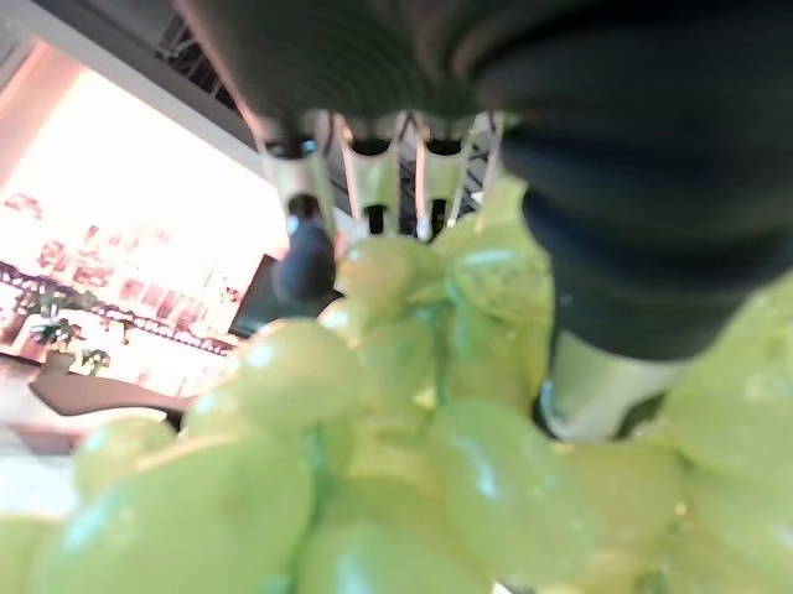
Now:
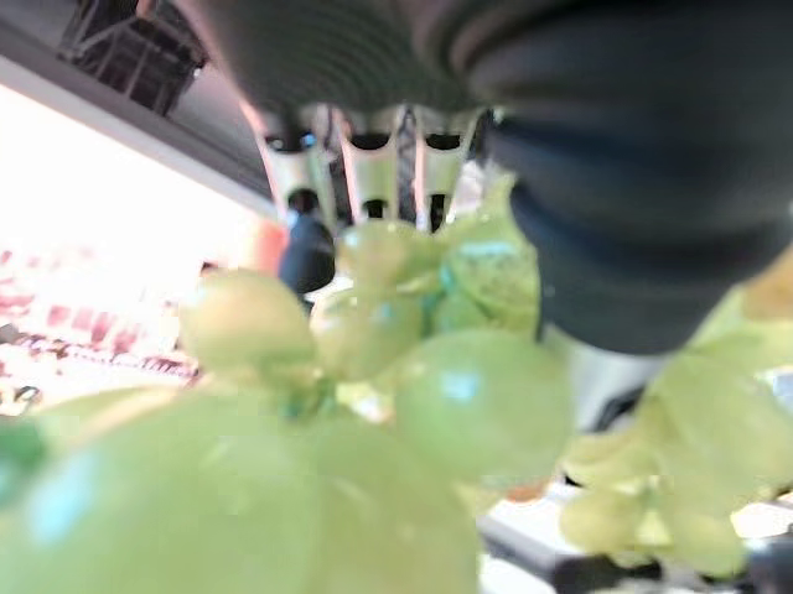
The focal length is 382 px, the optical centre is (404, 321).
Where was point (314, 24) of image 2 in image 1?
on the gripper
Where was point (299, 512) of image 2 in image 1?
out of view
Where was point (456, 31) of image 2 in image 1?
on the gripper
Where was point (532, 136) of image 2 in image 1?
on the gripper
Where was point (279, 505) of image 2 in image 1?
out of view
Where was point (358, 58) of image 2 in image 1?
on the gripper
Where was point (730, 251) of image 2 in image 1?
on the gripper
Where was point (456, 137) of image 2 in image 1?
on the gripper
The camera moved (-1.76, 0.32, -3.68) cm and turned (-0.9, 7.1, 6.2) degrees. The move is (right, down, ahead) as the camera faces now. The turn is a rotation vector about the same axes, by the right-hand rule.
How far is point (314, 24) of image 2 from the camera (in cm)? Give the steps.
Match in image 1: it moves with the camera, so can't triangulate
Estimated depth: about 6.7 cm
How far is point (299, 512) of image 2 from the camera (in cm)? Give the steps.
Match in image 1: out of view, so can't triangulate
Estimated depth: about 5.9 cm
